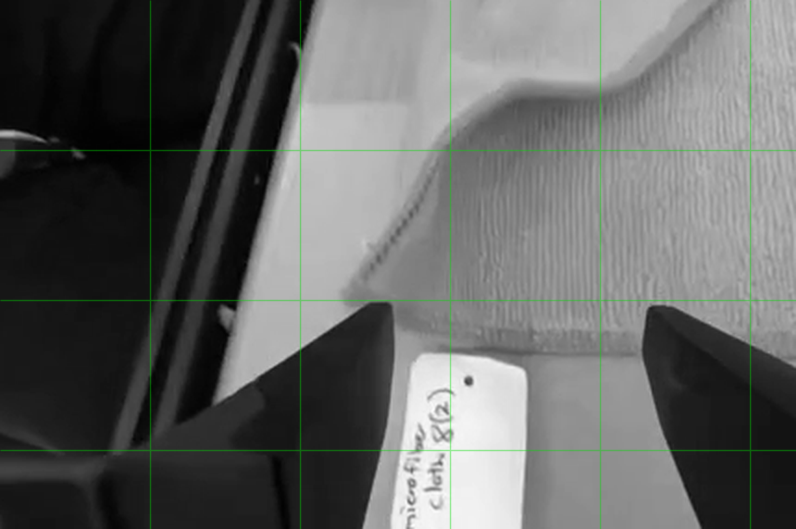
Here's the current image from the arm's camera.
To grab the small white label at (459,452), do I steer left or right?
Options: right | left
left
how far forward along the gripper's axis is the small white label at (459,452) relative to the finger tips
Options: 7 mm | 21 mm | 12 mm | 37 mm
37 mm
